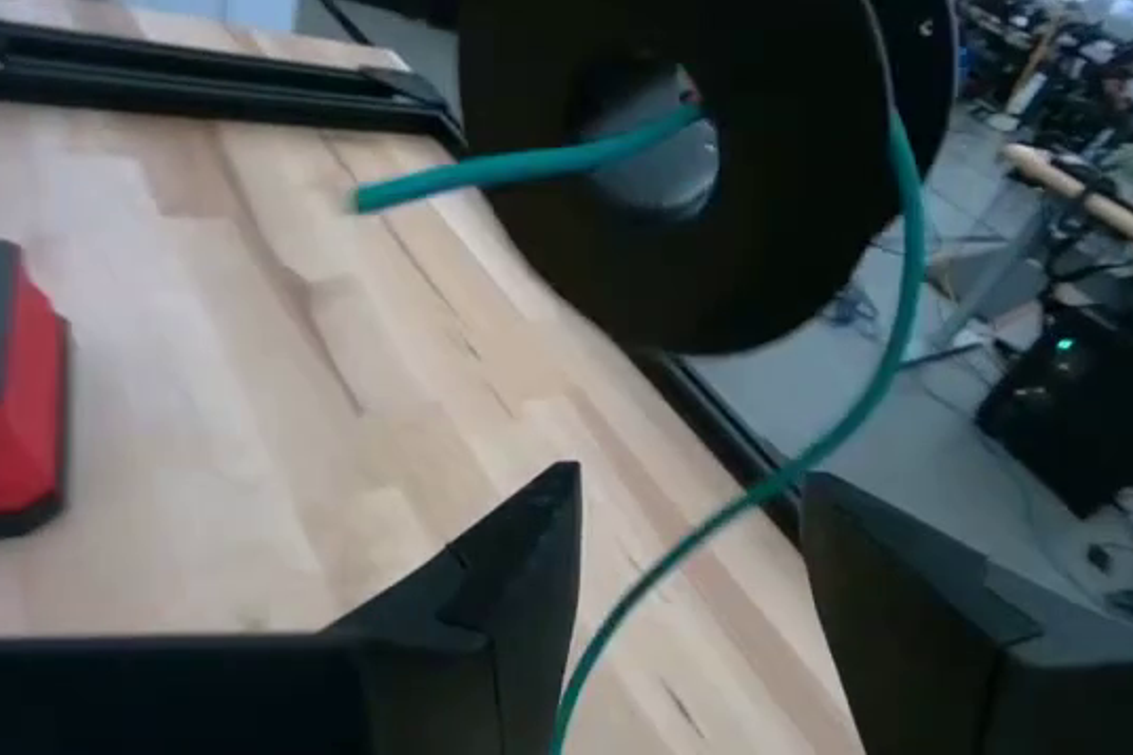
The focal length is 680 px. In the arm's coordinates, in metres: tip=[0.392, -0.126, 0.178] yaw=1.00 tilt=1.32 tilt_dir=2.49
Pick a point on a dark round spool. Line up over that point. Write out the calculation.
Dark round spool: pixel (701, 283)
Where the gripper would land: (698, 494)
Offset right in the picture ≈ -0.010 m
Offset up in the picture ≈ 0.012 m
Picture right, in the arm's axes = (cos(yaw), sin(yaw)) = (cos(1.00), sin(1.00)) = (0.540, 0.841)
Picture up, in the arm's axes = (-sin(yaw), cos(yaw)) = (-0.841, 0.540)
Move = offset right × picture right + offset up × picture up = -0.010 × (0.540, 0.841) + 0.012 × (-0.841, 0.540) = (-0.015, -0.002) m
Goal = tip + move = (0.392, -0.126) + (-0.015, -0.002) = (0.377, -0.128) m
Distance to move = √((-0.015)² + (-0.002)²) = 0.015 m
Already lined up (within 0.02 m)? 0.015 < 0.02, so yes
